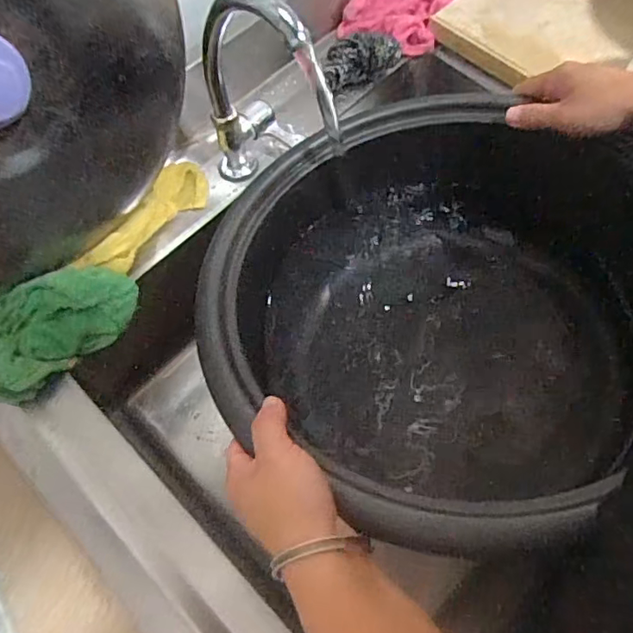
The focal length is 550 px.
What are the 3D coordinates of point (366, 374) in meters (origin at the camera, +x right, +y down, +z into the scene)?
(0.048, 0.055, 0.518)

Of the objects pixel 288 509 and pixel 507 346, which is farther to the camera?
pixel 507 346

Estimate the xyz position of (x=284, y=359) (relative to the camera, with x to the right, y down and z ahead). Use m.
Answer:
(-0.030, 0.040, 0.517)

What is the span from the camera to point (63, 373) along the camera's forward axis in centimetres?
46.6

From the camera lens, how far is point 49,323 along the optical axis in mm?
470

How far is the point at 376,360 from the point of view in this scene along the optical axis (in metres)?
0.521

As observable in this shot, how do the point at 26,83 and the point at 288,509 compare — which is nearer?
the point at 288,509

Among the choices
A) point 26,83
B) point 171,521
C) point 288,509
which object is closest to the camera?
point 288,509

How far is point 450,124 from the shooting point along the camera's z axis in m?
0.487

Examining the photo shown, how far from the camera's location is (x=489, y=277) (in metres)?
0.512

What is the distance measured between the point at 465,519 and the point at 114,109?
390 millimetres

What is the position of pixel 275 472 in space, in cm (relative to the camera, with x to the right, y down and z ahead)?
(-2.2, 8.4, 29.5)

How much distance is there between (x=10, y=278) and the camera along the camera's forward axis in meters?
0.462

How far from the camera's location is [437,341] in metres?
0.519

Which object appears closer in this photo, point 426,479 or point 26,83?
point 26,83

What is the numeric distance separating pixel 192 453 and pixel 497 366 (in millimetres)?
339

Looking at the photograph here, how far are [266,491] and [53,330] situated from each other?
0.918 ft

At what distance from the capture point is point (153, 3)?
42.8 cm

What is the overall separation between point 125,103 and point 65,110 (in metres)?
0.050

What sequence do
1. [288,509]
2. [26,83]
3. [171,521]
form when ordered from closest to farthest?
[288,509] → [26,83] → [171,521]

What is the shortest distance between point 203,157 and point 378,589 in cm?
46.2

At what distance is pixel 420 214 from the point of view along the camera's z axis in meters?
0.525

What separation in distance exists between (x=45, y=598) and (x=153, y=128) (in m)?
0.382
